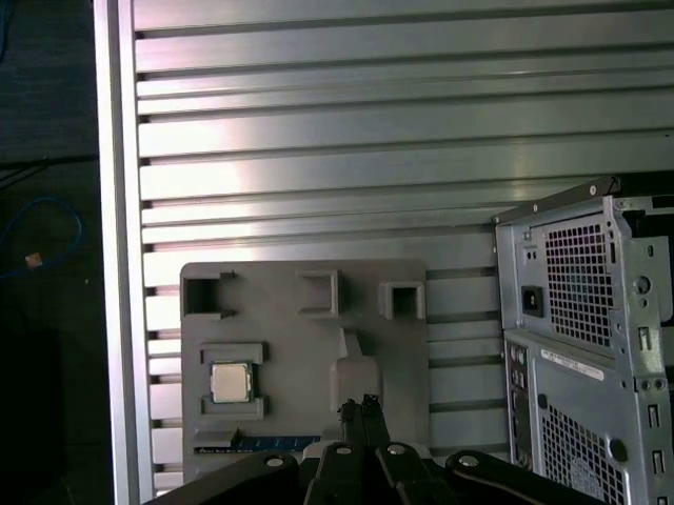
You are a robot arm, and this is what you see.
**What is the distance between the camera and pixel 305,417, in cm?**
36.7 centimeters

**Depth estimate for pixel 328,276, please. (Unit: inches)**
13.2 inches

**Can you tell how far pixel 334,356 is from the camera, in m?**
0.368 meters

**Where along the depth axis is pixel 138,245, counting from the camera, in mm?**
379 millimeters

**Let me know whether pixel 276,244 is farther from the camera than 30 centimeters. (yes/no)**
Yes

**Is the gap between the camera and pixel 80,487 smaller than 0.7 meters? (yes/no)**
No

